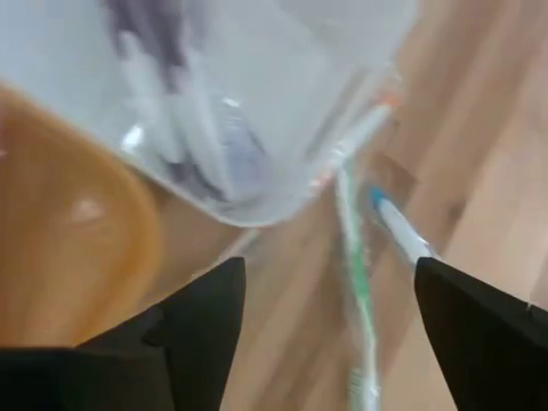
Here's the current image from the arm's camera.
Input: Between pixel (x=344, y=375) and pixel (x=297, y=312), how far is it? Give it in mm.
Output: 52 mm.
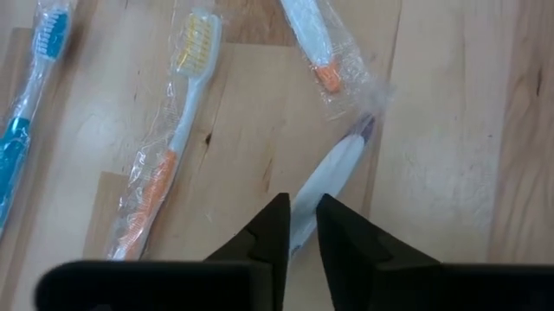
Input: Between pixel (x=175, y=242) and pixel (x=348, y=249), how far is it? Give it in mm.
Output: 91 mm.
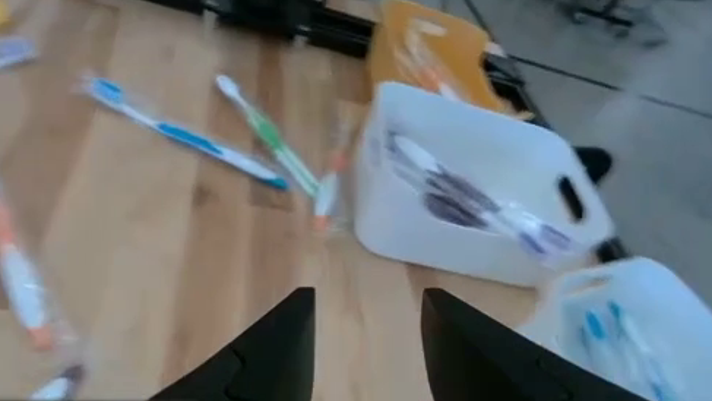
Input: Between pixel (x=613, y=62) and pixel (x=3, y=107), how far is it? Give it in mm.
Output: 4403 mm.
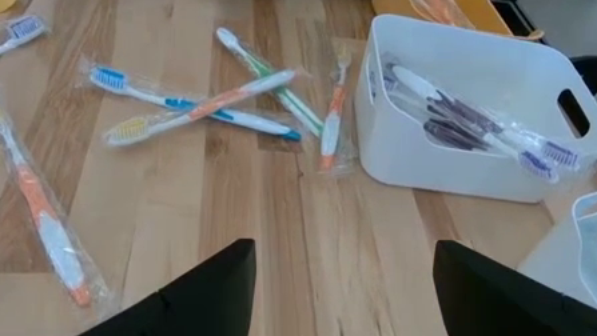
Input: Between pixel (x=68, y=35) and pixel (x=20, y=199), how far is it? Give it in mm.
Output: 192 mm.
